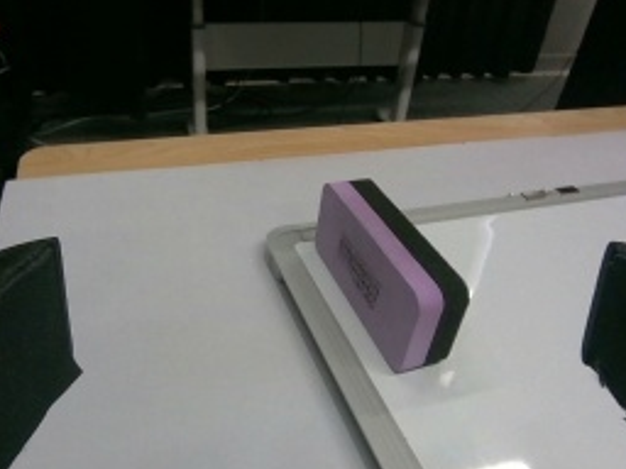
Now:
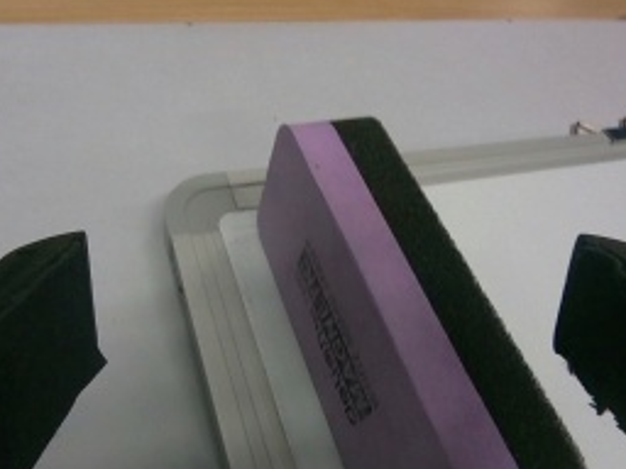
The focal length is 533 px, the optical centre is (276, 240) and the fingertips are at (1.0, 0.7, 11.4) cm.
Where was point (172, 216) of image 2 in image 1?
[270, 243]
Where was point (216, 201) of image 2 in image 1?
[292, 237]
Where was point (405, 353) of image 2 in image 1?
[388, 253]
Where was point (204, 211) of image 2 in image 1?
[286, 241]
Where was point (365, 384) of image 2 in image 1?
[375, 282]
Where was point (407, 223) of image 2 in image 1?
[388, 216]
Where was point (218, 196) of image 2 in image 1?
[293, 235]
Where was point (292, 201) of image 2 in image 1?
[333, 217]
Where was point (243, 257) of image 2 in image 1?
[309, 260]
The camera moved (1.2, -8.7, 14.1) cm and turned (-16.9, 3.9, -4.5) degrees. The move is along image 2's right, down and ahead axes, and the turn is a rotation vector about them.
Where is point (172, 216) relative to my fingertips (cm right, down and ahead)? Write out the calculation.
Same point in image 1: (270, 243)
Lens distortion: small
With the camera's turn undone = (270, 243) rotated by (16.9, -3.9, 4.5) degrees = (239, 79)
Disparity in y = 79 - 216 = -137 px
Pixels from centre = 79 - 240 = -161 px
Depth = (focal length * move down - pixels from centre * move ahead) / disparity = (533 * (-8.7) - (-161) * 14.1) / (-137) = (-4637.1 - (-2270.1)) / (-137) = -2367 / (-137) = 17.3 cm
Right of the camera = (x - centre x) * depth / focal length = (172 - 276) * 17.3 / 533 = -3.4 cm
Down from the camera = (y - centre y) * depth / focal length = (216 - 240) * 17.3 / 533 = -0.8 cm
Offset = (right, down, depth) - fingertips = (-3.4, -0.8, 17.3) - (1.0, 0.7, 11.4) = (-4.4, -1.5, 5.9) cm
Between the fingers? no
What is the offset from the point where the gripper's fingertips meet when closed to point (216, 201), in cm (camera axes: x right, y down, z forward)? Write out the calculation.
Same point in image 1: (292, 237)
Lens distortion: small
With the camera's turn undone = (292, 237) rotated by (16.9, -3.9, 4.5) degrees = (262, 75)
Disparity in y = 75 - 201 = -126 px
Pixels from centre = 75 - 240 = -165 px
Depth = (focal length * move down - pixels from centre * move ahead) / disparity = (533 * (-8.7) - (-165) * 14.1) / (-126) = (-4637.1 - (-2326.5)) / (-126) = -2310.6 / (-126) = 18.3 cm
Right of the camera = (x - centre x) * depth / focal length = (216 - 276) * 18.3 / 533 = -2.1 cm
Down from the camera = (y - centre y) * depth / focal length = (201 - 240) * 18.3 / 533 = -1.3 cm
Offset = (right, down, depth) - fingertips = (-2.1, -1.3, 18.3) - (1.0, 0.7, 11.4) = (-3.1, -2.0, 6.9) cm
Between the fingers? no
